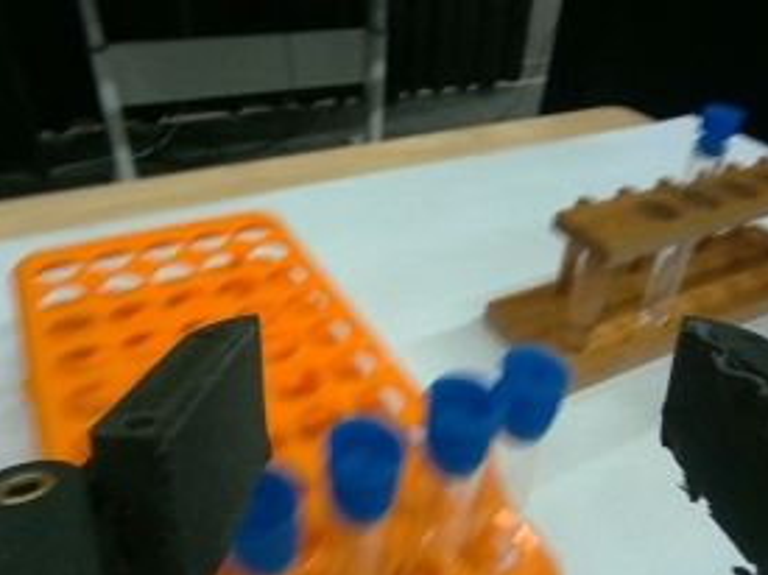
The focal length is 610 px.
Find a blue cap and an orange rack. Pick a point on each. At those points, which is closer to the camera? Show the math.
Blue cap: at (367, 450), depth: about 11.7 cm
Orange rack: at (115, 294), depth: about 25.9 cm
Compare the depths: 11.7 < 25.9
Answer: blue cap
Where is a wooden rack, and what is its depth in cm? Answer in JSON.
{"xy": [752, 272], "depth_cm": 38.0}
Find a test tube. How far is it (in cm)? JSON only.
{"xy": [721, 115], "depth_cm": 26.8}
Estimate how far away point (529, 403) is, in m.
0.134
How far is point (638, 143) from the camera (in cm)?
57.8
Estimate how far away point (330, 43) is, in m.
1.749
